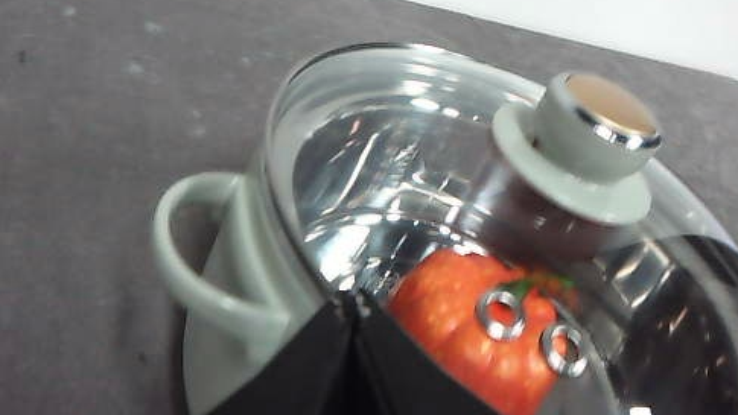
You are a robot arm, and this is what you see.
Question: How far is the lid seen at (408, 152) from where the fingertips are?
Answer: roughly 243 mm

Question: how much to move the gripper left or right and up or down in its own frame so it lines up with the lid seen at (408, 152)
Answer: 31 mm right, then 48 mm down

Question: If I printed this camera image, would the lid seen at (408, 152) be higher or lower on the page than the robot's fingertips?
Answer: higher

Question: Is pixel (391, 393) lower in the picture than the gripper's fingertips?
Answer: yes

